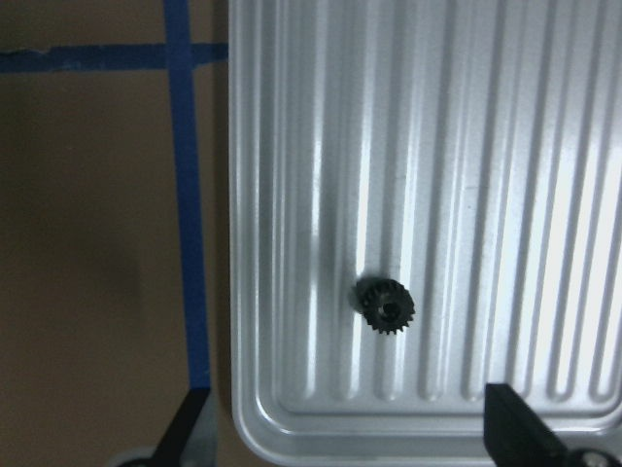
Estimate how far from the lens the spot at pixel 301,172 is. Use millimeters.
Roughly 191mm.
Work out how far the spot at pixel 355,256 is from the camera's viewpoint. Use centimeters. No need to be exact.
I'd say 20cm.
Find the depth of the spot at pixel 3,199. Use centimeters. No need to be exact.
It's roughly 19cm from the lens.
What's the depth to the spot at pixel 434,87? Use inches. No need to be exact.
Estimated at 7in.
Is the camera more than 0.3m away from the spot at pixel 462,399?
no
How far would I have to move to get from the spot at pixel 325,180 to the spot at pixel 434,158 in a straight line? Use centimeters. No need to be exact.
About 5cm, straight-line.
